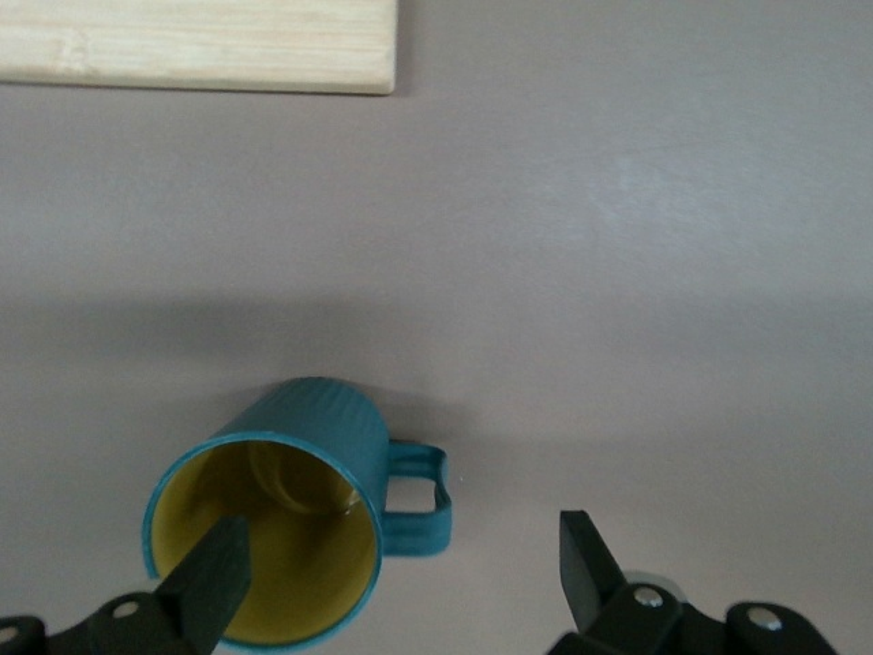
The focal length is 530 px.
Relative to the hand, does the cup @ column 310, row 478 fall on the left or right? Left.
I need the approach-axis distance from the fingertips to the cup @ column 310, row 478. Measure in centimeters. 10.1 centimeters.
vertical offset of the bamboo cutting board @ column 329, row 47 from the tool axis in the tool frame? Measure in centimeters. Up by 17.6 centimeters.
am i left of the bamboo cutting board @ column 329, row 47 No.
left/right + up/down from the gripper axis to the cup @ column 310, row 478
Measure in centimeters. Left by 5.4 centimeters, then down by 2.7 centimeters.
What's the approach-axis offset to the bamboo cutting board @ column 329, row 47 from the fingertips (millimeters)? 89 millimeters.
